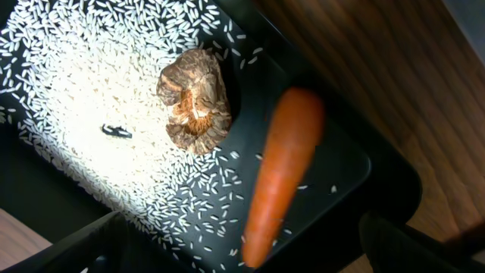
Input: How far should you strafe to line up with the black tray seen at 354,149? Answer in inches. Reply in plain English.
Output: With respect to the gripper tips, the lateral displacement of the black tray seen at 354,149 is 3.1 inches to the right.
Input: Quick check: fingertips to the orange carrot, along the approach axis, how far? Answer in inches. Reply in plain English.
Output: Measured along the approach axis, the fingertips are short of the orange carrot by 2.2 inches.
Input: Looking down from my wrist, is the orange carrot off to my left? True or false?
Output: false
Input: How far must I push the gripper forward so the fingertips line up with the black tray seen at 354,149? Answer in inches. Reply in plain English.
Output: Depth-wise, along the approach, the black tray seen at 354,149 lies in front of the fingers by 3.2 inches.
Input: Tell me the up/down offset of the orange carrot relative to the end effector's line of sight in the wrist image. Answer in inches. Reply in plain English.
Output: According to the wrist camera, the orange carrot sits relative to the claw's center line at 0.5 inches up.
